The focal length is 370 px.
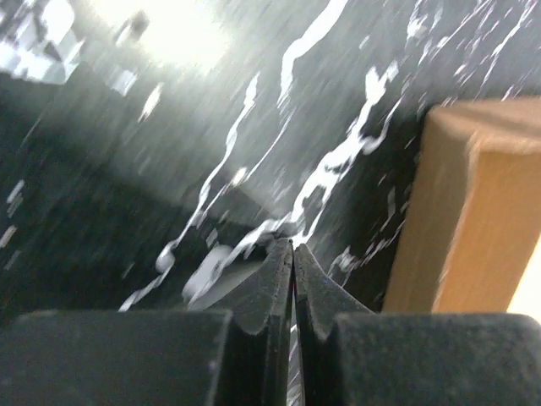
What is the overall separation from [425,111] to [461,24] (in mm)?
39

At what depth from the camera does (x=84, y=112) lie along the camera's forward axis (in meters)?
0.094

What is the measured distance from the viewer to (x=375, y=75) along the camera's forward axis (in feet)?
0.457

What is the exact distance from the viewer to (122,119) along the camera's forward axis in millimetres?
100

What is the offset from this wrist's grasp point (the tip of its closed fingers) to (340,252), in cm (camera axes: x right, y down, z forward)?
(2.5, 0.5, 2.5)

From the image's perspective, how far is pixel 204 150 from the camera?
11.5 centimetres

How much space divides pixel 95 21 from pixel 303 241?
0.348ft

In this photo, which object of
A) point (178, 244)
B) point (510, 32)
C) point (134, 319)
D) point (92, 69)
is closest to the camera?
point (134, 319)

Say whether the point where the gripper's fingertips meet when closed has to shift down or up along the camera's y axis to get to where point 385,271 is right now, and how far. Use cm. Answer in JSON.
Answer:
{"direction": "down", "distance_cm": 1.9}

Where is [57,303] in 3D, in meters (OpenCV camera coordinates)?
(-0.063, 0.029, 0.111)

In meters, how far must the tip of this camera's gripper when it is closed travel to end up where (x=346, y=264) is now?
0.044

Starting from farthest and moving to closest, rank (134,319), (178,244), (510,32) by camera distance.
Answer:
(510,32) → (178,244) → (134,319)

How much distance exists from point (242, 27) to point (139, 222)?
6.5cm

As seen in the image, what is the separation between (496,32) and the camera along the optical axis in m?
0.168

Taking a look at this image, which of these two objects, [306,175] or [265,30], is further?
[306,175]

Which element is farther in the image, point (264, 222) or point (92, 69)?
point (264, 222)

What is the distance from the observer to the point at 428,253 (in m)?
0.162

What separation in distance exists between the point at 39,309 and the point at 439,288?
14.9 cm

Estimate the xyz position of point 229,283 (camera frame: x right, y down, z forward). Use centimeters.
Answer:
(-1.6, 3.1, 14.2)

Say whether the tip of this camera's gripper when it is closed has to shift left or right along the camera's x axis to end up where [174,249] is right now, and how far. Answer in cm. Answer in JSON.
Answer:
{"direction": "left", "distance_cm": 4.1}

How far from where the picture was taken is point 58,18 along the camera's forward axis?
3.31 inches

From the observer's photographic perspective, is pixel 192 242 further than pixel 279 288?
Yes

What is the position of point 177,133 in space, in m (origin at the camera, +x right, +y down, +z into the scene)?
(-0.027, -0.020, 0.109)

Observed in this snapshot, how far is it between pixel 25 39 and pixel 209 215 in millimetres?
67

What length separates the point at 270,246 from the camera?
0.148 meters

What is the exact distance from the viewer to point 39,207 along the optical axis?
0.321 feet
